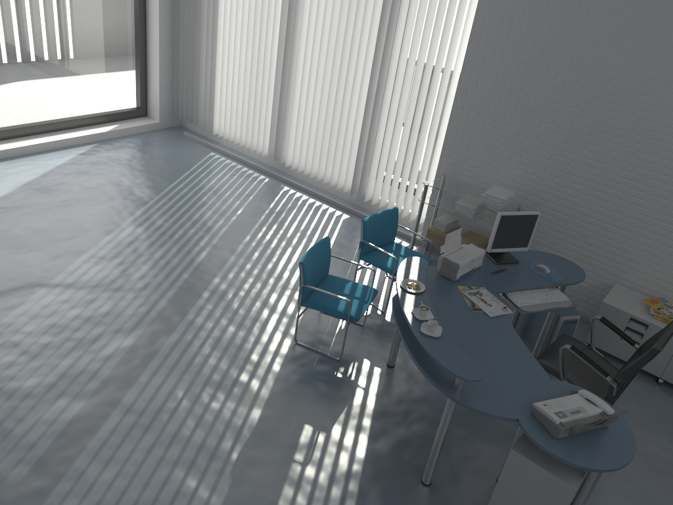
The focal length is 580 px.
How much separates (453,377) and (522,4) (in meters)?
3.34

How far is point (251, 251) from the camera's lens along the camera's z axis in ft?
18.3

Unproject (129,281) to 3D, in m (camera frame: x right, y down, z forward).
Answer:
(-1.72, 0.24, 4.86)

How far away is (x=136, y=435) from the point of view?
350 centimetres

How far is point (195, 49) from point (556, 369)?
5.90 metres

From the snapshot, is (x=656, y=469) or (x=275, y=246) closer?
(x=656, y=469)

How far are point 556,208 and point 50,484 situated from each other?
173 inches

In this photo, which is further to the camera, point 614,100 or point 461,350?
point 614,100

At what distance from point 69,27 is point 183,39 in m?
1.36

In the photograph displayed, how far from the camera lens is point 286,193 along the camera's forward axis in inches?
270

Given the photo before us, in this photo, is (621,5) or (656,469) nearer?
(656,469)

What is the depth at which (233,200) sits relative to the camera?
6.49m

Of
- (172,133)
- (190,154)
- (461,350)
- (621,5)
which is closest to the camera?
(461,350)

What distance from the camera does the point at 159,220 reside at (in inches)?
230

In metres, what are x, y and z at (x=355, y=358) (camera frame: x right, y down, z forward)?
(0.15, 0.80, 4.42)

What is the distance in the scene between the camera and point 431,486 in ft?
11.4

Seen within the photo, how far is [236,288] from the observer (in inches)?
197

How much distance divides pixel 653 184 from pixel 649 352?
1.81 m

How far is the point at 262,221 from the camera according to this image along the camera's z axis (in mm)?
6141

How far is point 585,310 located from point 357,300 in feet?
7.69

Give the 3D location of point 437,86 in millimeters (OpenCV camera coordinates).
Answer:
(994, -1635, 5741)

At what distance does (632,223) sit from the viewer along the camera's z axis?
4.87 meters

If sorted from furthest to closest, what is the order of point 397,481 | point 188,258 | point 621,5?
1. point 188,258
2. point 621,5
3. point 397,481
